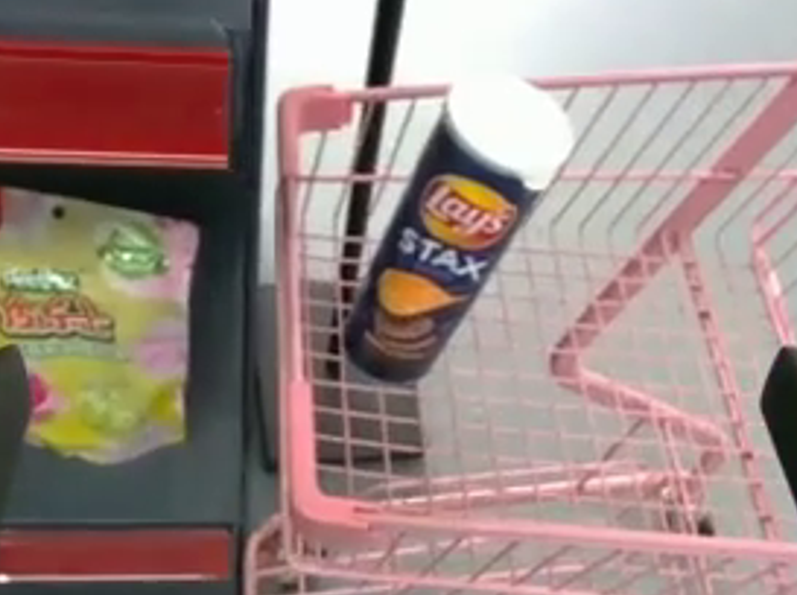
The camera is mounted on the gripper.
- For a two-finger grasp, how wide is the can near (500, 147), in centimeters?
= 6.3
